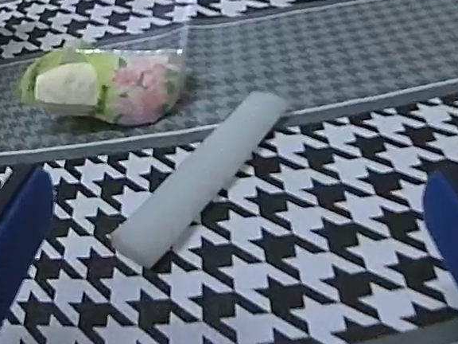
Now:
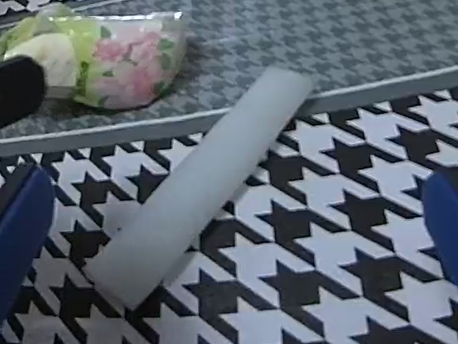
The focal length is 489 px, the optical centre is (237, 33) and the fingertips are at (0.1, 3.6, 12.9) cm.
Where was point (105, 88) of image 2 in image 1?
[120, 107]
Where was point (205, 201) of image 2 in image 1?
[204, 189]
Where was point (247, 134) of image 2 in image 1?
[235, 141]
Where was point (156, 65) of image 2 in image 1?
[163, 90]
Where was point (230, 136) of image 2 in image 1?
[221, 143]
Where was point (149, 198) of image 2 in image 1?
[158, 189]
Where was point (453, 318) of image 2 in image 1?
[399, 265]
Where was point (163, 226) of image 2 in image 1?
[170, 208]
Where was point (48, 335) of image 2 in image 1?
[76, 293]
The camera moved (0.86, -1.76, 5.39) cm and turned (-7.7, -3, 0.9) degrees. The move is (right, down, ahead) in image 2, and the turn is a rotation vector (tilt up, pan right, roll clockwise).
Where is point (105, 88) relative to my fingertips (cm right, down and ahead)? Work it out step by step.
Same point in image 1: (120, 107)
Lens distortion: small
With the camera's turn undone = (120, 107) rotated by (7.7, 3, -0.9) degrees = (149, 42)
Disparity in y = 42 - 88 = -46 px
Pixels from centre = 42 - 33 = 9 px
Depth = (focal length × move down - pixels from centre × move ahead) / disparity = (489 × (-1.76) - 9 × 5.39) / (-46) = (-860.64 - 48.51) / (-46) = -909.15 / (-46) = 19.8 cm
Right of the camera ≈ -5.5 cm
Down from the camera ≈ 2.3 cm
From the fingertips = (right, down, depth) - fingertips = (-5.5, 2.3, 19.8) - (0.1, 3.6, 12.9) = (-5.6, -1.3, 6.9) cm
Between the fingers? no
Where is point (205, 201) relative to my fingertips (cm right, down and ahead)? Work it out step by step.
Same point in image 1: (204, 189)
Lens distortion: small
With the camera's turn undone = (204, 189) rotated by (7.7, 3, -0.9) degrees = (232, 119)
Disparity in y = 119 - 201 = -82 px
Pixels from centre = 119 - 33 = 86 px
Depth = (focal length × move down - pixels from centre × move ahead) / disparity = (489 × (-1.76) - 86 × 5.39) / (-82) = (-860.64 - 463.54) / (-82) = -1324.18 / (-82) = 16.1 cm
Right of the camera ≈ -1.1 cm
Down from the camera ≈ 5.7 cm
From the fingertips = (right, down, depth) - fingertips = (-1.1, 5.7, 16.1) - (0.1, 3.6, 12.9) = (-1.2, 2.1, 3.2) cm
Between the fingers? no
